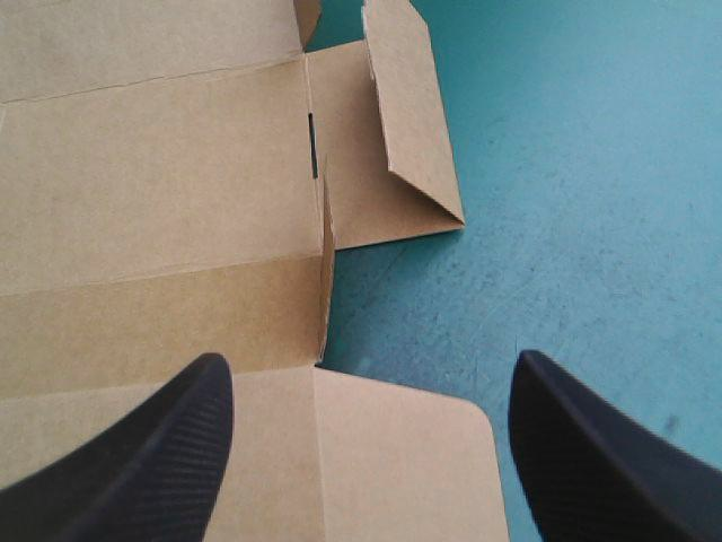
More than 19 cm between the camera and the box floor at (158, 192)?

Yes.

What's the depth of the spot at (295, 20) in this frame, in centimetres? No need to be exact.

48 cm.

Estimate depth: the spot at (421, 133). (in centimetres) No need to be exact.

37 cm.

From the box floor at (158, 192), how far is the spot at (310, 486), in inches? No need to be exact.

10 in.

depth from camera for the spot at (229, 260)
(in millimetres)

408 mm.

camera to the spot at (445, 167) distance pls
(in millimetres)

395 mm.

